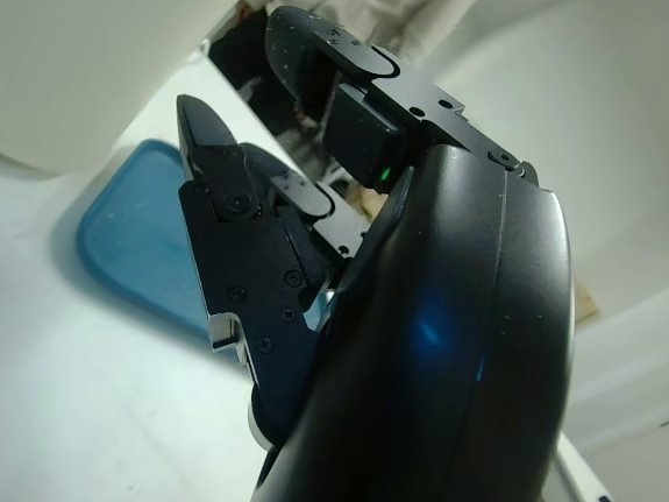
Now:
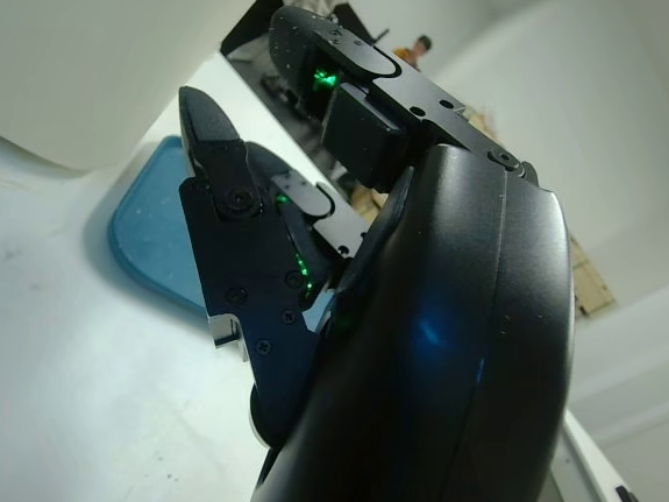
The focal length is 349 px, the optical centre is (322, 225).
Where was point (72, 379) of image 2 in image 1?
[31, 386]
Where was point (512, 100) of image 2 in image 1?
[500, 112]
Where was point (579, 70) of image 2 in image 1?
[566, 84]
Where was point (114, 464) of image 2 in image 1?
[72, 474]
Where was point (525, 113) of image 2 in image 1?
[512, 125]
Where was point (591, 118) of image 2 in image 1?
[577, 131]
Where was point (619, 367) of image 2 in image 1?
[603, 377]
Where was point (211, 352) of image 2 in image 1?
[183, 358]
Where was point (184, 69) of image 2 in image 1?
[161, 69]
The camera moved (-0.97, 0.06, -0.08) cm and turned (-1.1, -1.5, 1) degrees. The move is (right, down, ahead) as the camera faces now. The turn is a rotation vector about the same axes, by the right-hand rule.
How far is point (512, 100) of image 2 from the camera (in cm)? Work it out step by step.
Match in image 1: (500, 112)
Lens distortion: small
Without the rotation = (500, 112) rotated by (1.1, 1.5, -1) degrees = (511, 100)
Parallax in x = 511 - 512 = -1 px, too small to triangulate
Estimated depth ≈ 318.7 cm
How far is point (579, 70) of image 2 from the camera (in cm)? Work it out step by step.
Match in image 1: (566, 84)
Lens distortion: small
Without the rotation = (566, 84) rotated by (1.1, 1.5, -1) degrees = (579, 69)
Parallax in y = 69 - 70 = -1 px, too small to triangulate
Estimated depth ≈ 300.1 cm
